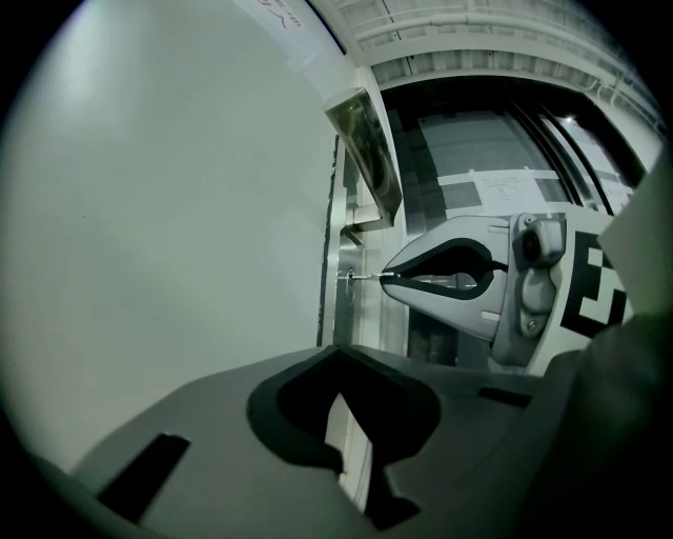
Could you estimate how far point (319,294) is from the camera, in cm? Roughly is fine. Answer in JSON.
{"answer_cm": 14}
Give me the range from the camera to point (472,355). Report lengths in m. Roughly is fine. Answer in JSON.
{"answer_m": 0.41}
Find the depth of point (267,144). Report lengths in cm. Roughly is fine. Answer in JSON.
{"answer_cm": 9}
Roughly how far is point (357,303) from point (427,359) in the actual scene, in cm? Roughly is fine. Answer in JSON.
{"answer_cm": 50}
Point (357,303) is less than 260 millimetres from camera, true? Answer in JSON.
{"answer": true}
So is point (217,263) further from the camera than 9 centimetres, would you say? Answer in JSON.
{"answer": false}
